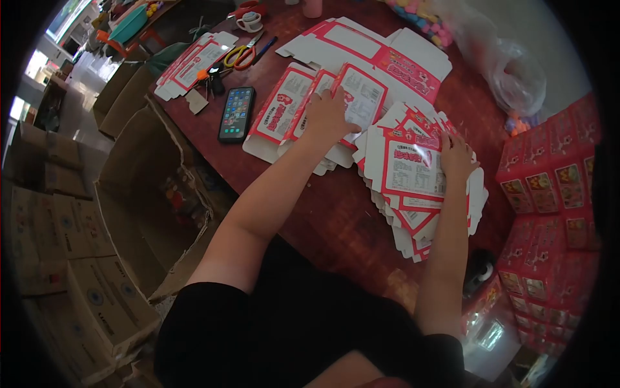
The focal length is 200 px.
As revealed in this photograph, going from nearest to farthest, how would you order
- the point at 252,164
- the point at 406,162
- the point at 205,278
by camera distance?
the point at 205,278, the point at 406,162, the point at 252,164

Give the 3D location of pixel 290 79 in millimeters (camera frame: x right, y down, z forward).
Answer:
(-35, -270, 434)

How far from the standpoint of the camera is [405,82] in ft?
1.508

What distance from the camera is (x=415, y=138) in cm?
38.6

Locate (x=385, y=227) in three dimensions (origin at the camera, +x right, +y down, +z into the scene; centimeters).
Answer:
(18.4, 8.7, 42.6)

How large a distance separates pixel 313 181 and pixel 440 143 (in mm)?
320

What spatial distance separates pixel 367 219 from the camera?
0.430 meters

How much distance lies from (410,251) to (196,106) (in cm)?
69.0

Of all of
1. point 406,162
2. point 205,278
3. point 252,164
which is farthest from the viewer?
point 252,164

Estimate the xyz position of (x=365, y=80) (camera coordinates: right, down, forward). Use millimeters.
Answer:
(145, -264, 415)

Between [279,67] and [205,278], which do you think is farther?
[279,67]

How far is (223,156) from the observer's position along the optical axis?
0.459 metres

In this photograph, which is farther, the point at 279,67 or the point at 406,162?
the point at 279,67

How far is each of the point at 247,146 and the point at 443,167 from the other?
450 millimetres

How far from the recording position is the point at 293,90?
1.436ft

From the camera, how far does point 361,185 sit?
0.436 meters

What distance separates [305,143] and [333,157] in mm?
123

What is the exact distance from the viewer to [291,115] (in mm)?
434

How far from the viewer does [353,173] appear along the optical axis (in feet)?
1.436

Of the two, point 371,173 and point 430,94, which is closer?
point 371,173

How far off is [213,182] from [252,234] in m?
0.299

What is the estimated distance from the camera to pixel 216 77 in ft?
1.570

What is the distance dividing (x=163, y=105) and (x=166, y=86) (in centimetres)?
7.7
